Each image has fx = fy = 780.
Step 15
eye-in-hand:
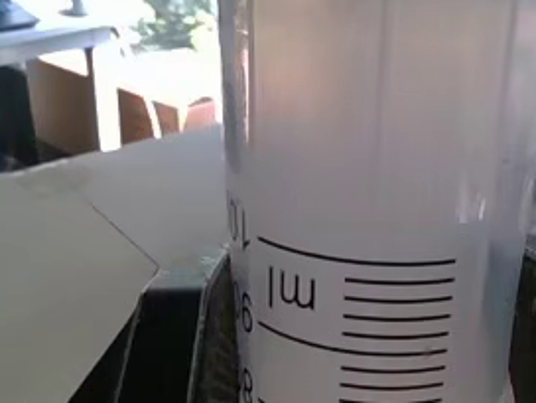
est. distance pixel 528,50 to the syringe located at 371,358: 0.035 m.
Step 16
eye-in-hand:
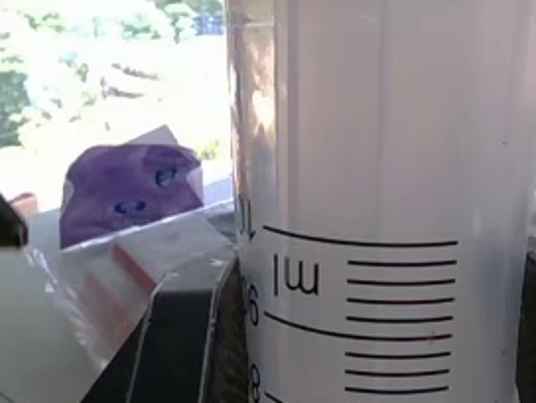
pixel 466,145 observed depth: 0.077 m.
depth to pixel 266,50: 0.080 m.
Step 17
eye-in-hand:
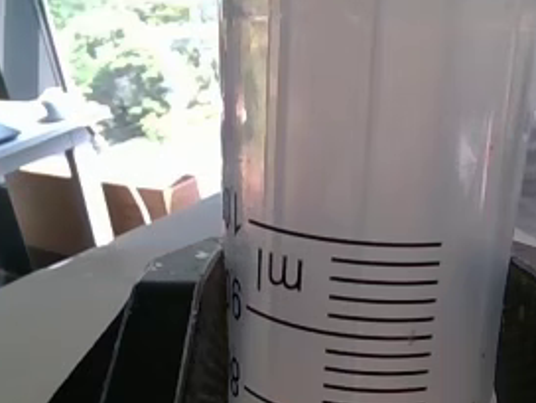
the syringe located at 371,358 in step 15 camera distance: 0.082 m.
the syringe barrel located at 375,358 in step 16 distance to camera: 0.081 m.
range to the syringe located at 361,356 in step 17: 0.081 m.
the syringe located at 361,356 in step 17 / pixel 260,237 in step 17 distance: 0.017 m.
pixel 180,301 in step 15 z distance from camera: 0.081 m.
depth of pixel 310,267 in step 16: 0.082 m.
